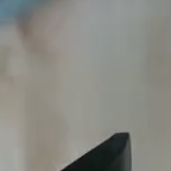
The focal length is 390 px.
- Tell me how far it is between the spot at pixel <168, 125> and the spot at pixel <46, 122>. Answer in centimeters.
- Straight line: 10.4 cm.
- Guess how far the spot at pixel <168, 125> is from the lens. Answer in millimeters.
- Roughly 311 mm.
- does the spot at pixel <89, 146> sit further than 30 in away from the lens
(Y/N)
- N
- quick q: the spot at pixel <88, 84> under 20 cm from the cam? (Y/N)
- N
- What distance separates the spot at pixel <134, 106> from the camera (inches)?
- I'd estimate 12.5 in.
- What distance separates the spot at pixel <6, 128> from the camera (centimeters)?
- 35.5 cm or so.
